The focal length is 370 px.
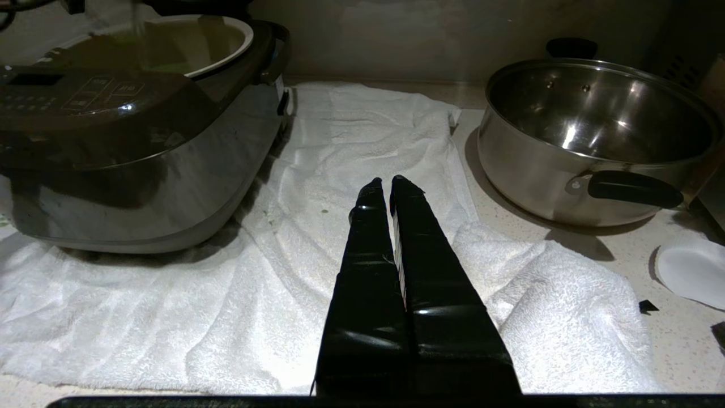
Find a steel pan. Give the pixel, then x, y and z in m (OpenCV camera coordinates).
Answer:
(595, 141), at (0.337, -0.093, 0.538)

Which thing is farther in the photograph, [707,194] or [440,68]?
[440,68]

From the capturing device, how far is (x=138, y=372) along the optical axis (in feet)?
1.043

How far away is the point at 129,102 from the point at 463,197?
1.275 ft

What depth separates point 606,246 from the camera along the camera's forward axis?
0.463 metres

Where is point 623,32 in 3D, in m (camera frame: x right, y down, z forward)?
(0.426, -0.286, 0.603)

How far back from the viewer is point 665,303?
0.401m

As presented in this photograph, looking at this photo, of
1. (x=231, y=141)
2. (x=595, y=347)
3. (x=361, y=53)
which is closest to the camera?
(x=595, y=347)

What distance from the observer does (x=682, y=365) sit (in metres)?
0.353

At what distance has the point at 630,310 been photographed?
0.298 m

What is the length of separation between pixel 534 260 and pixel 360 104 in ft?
1.309

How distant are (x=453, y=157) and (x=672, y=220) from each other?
302 mm

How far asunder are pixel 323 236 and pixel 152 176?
191 millimetres

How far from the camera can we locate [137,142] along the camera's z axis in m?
0.288

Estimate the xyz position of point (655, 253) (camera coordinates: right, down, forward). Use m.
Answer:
(0.360, 0.061, 0.454)

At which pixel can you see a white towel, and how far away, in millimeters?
(310,253), 413 millimeters

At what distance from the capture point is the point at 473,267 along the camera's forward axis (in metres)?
0.368

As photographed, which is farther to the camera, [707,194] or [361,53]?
[361,53]

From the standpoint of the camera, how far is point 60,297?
372mm
